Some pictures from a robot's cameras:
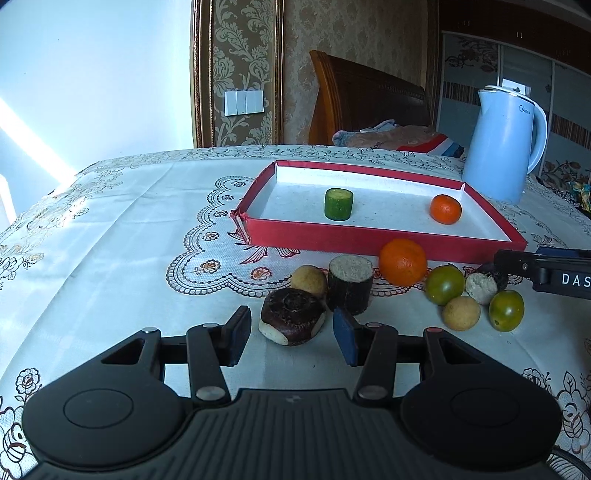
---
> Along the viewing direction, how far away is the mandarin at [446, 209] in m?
0.312 m
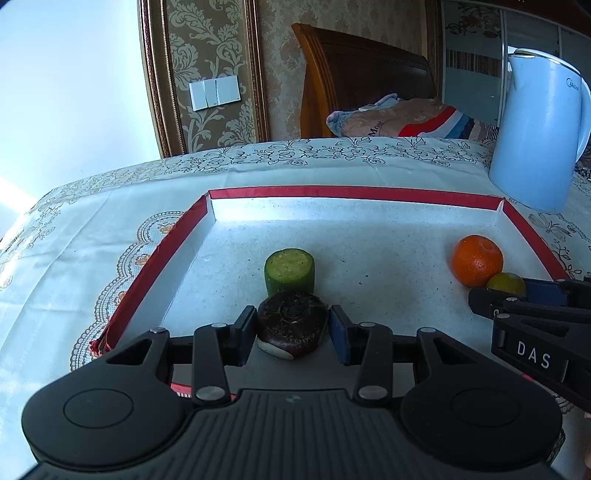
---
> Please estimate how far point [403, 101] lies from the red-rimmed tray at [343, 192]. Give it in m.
1.422 m
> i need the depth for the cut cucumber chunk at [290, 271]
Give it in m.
0.175 m
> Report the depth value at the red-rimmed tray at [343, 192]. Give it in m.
0.254 m
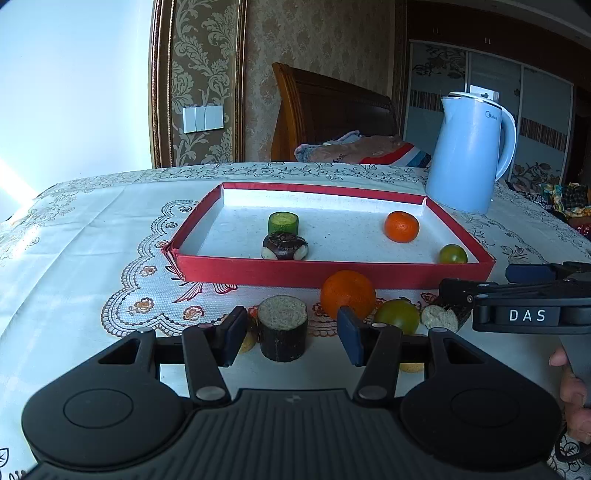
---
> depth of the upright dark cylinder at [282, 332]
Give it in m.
0.154 m
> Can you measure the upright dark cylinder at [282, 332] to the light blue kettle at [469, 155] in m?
0.487 m
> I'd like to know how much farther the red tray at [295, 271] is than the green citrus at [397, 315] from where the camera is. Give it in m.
0.045 m
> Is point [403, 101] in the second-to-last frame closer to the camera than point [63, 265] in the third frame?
No
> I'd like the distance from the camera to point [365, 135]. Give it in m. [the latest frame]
1.893 m
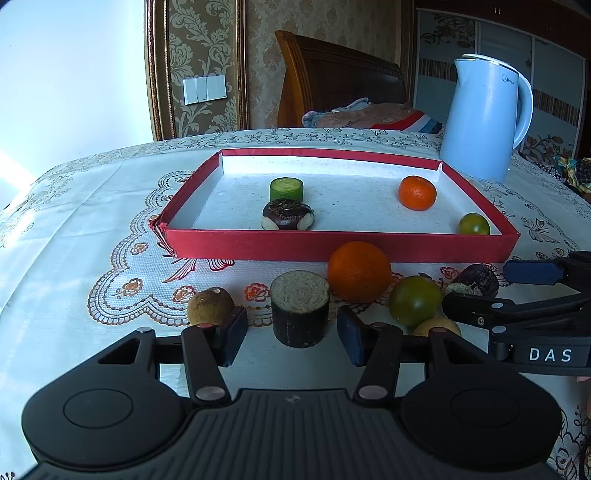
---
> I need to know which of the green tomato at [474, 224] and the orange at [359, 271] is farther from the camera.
The green tomato
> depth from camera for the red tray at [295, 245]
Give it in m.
0.200 m
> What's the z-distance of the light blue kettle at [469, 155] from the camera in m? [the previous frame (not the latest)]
0.425 m
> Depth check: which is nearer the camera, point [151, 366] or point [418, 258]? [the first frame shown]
Point [151, 366]
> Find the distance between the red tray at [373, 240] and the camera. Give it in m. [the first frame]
0.245 m
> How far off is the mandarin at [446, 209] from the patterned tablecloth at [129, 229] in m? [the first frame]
0.392 m
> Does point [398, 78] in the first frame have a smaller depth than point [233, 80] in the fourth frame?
No
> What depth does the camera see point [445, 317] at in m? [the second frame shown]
0.165 m
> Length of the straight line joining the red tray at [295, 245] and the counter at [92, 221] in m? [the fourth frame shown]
0.251 m
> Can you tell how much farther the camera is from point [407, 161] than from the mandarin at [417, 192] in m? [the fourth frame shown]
0.077 m
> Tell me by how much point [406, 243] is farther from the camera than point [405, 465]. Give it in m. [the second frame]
0.195 m
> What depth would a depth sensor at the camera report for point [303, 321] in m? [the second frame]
0.136 m
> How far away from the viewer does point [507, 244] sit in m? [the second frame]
0.219 m
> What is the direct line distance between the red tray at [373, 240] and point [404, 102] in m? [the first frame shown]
2.095 m
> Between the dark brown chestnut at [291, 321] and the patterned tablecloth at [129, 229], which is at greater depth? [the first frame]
The patterned tablecloth
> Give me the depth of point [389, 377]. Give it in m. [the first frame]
0.066 m
